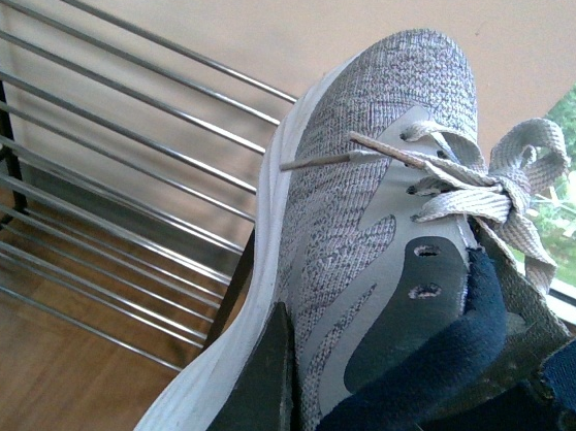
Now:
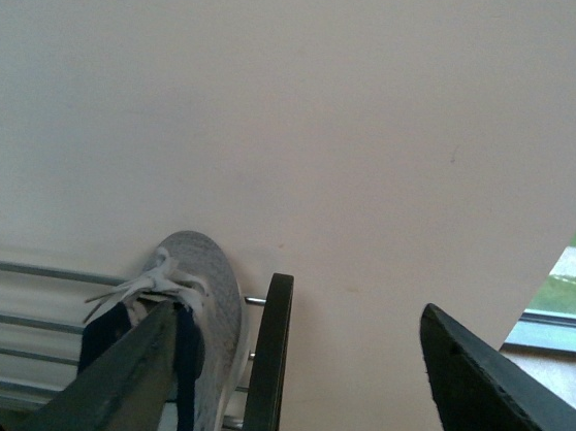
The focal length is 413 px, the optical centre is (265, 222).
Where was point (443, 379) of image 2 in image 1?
on the gripper
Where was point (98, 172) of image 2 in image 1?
out of view
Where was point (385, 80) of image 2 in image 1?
out of view
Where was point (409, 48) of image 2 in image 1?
out of view
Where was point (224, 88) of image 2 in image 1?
out of view
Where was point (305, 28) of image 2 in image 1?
out of view
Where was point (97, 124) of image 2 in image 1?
out of view
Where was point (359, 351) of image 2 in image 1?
hidden
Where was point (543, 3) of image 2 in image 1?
out of view
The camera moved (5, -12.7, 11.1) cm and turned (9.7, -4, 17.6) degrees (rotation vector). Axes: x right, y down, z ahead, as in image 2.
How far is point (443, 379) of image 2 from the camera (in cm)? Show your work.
Match in image 1: it moves with the camera, so can't triangulate
Estimated depth ≈ 8.7 cm
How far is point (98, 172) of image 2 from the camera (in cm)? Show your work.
Match in image 1: out of view, so can't triangulate
Estimated depth ≈ 36.9 cm
